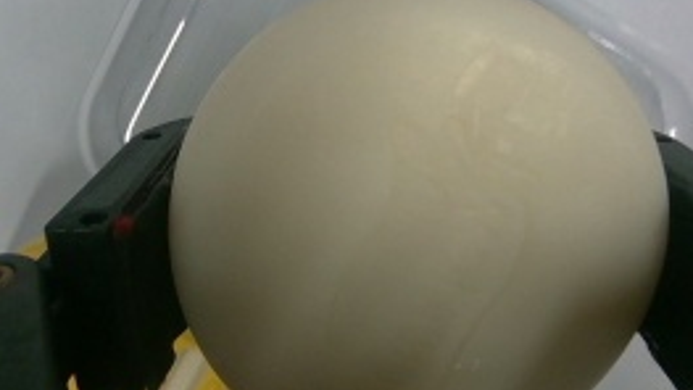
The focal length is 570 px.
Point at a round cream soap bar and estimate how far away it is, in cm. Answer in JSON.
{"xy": [420, 198], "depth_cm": 6.9}
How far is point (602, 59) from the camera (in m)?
0.07
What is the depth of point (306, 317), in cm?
7.3
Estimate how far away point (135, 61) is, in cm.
15.4
